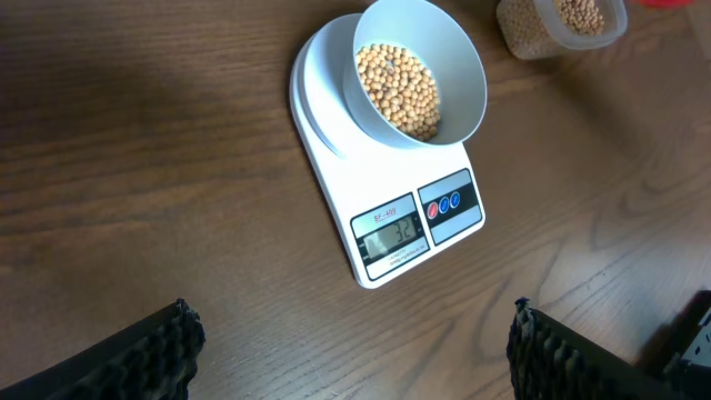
Does the direction the gripper faces take it within 4 centimetres of the display near x=396, y=232? Answer yes or no. No
How much more must the gripper move forward for its fingers to be level with the display near x=396, y=232? No need to be exact. About 19 centimetres
